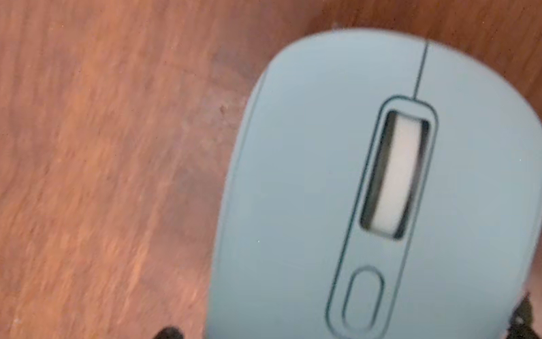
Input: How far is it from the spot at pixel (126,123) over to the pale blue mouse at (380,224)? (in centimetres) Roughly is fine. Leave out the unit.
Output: 7
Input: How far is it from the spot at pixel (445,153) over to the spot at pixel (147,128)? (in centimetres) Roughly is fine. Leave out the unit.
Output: 7
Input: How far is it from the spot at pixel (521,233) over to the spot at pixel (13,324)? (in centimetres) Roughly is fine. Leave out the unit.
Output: 14
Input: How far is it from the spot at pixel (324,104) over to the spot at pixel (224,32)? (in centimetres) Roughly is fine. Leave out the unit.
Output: 3
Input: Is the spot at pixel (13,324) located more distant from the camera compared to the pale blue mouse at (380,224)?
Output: yes
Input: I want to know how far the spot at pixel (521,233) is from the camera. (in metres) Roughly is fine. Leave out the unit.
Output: 0.08
